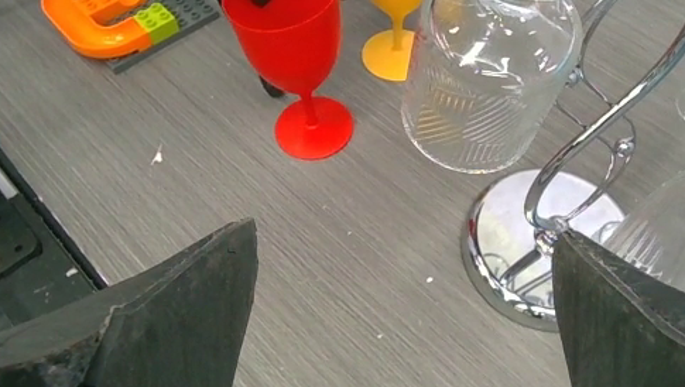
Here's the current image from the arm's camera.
**what is distance between the point at (74, 310) and the point at (615, 194)
Measure in millimeters. Just the number.**
522

**How far back from the lens is the point at (204, 249) (millimeters)? Just the number.**
128

**depth of the point at (267, 257)
Measure in millimeters. Just the number.**
527

